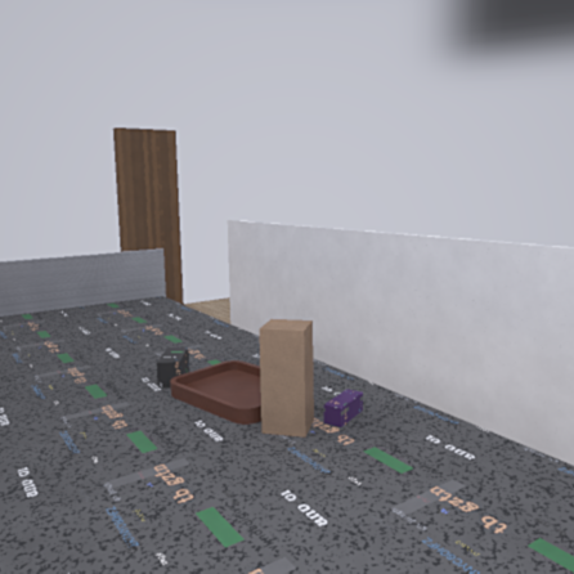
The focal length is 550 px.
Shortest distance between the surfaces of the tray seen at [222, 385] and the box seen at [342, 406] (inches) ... 3
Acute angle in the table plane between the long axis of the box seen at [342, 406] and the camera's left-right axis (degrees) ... 57
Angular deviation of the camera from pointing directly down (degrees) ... 80
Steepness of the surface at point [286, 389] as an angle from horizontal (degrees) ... 90
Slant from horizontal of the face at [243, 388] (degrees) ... 0
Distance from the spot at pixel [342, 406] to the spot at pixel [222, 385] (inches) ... 10
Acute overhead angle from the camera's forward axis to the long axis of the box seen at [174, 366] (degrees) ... 0
